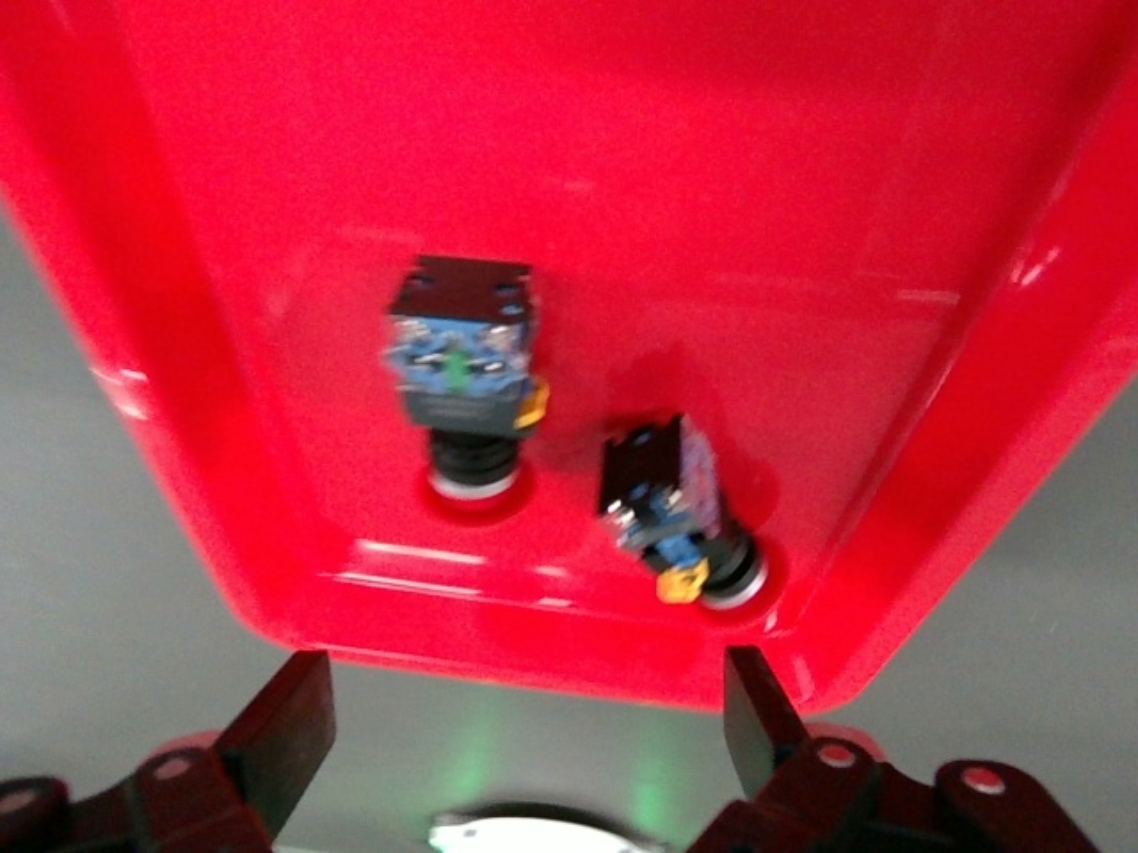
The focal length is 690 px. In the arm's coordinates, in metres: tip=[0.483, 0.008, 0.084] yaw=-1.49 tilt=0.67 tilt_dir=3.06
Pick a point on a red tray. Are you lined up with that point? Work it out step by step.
Red tray: pixel (831, 231)
Going straight down, the gripper lands at: (575, 429)
Offset right in the picture: about 0.067 m
Offset up in the picture: about 0.076 m
Picture right, in the arm's axes = (cos(yaw), sin(yaw)) = (cos(-1.49), sin(-1.49)) = (0.081, -0.997)
Picture up, in the arm's axes = (-sin(yaw), cos(yaw)) = (0.997, 0.081)
Move = offset right * picture right + offset up * picture up = 0.067 * (0.081, -0.997) + 0.076 * (0.997, 0.081) = (0.081, -0.061) m
Target = tip + move = (0.483, 0.008) + (0.081, -0.061) = (0.564, -0.053) m
Length of the move = sqrt(0.081^2 + (-0.061)^2) = 0.101 m
Lined up (within 0.02 m)? 0.101 >= 0.02, so no
